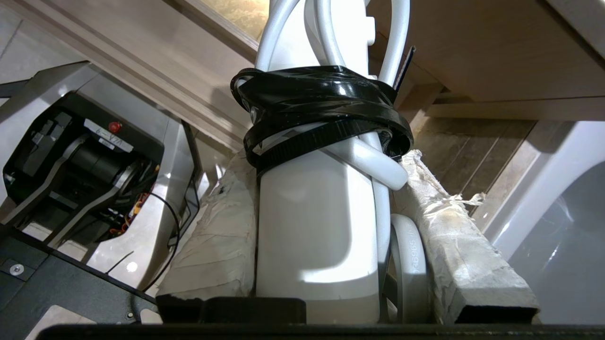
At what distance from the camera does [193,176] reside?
915mm

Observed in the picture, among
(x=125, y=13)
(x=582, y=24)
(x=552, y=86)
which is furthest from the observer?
(x=125, y=13)

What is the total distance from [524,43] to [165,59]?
69.2 centimetres

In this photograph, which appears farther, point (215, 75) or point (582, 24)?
point (215, 75)

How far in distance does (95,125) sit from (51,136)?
0.402 ft

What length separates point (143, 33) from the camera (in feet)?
2.272

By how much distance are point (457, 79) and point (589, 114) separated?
20.1 centimetres

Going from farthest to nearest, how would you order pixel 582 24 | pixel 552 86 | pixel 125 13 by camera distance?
1. pixel 125 13
2. pixel 552 86
3. pixel 582 24

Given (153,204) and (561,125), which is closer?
(561,125)

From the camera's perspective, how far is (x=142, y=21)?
2.254 feet

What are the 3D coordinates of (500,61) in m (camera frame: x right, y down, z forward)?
(0.280, -0.157, 0.433)

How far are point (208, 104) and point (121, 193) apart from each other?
0.406 meters

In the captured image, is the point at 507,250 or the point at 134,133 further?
the point at 134,133

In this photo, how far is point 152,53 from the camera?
2.306 feet

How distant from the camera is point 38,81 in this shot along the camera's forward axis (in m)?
0.705

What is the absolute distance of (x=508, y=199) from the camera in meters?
0.544

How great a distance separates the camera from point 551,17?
31.3 cm

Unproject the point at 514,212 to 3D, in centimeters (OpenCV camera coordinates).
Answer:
(37.5, 7.4, 54.1)

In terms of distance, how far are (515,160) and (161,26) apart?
786 millimetres

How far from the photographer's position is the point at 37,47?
0.874 meters

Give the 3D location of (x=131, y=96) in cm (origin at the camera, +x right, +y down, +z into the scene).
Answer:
(-43.3, -18.6, 75.8)

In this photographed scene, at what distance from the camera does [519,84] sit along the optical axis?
459mm

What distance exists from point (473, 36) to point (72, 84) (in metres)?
0.807
